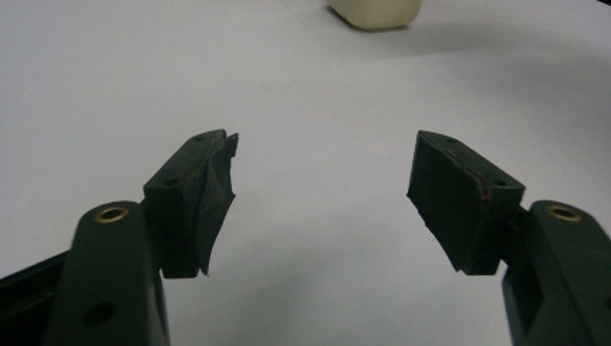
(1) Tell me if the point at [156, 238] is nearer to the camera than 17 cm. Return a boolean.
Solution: True
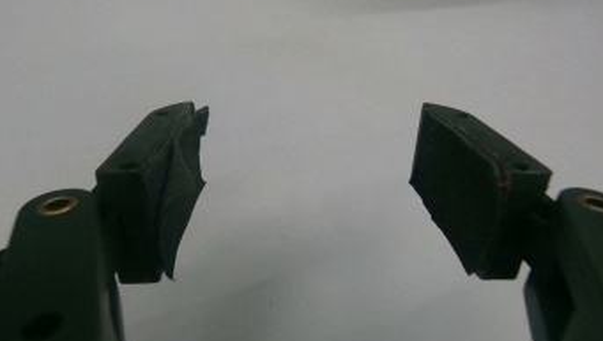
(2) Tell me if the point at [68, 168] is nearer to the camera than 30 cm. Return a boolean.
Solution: True
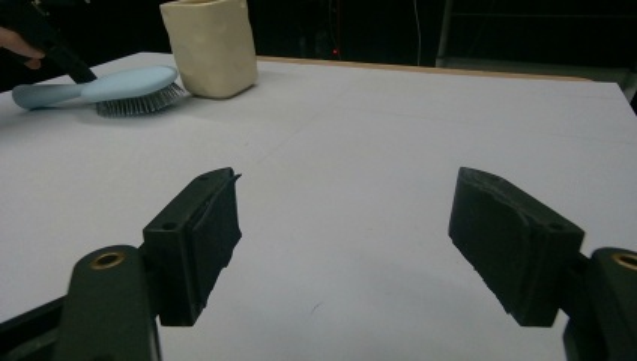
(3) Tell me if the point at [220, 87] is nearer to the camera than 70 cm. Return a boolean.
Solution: True
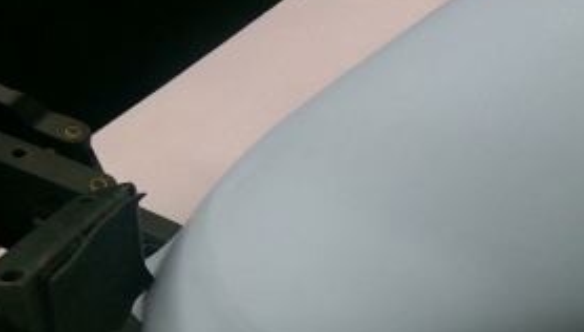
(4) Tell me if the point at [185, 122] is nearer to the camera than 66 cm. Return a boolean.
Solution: True
